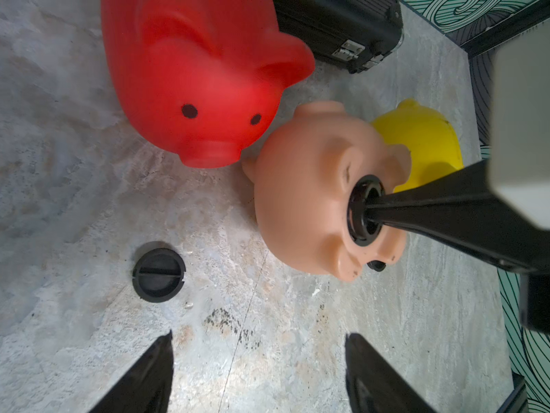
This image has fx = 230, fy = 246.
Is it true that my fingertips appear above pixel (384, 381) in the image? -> yes
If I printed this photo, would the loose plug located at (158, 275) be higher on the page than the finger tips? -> yes
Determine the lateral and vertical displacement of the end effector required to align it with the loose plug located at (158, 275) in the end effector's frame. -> 7.2 centimeters left and 2.7 centimeters down
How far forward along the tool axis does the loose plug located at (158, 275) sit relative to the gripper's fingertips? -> around 6.8 centimeters
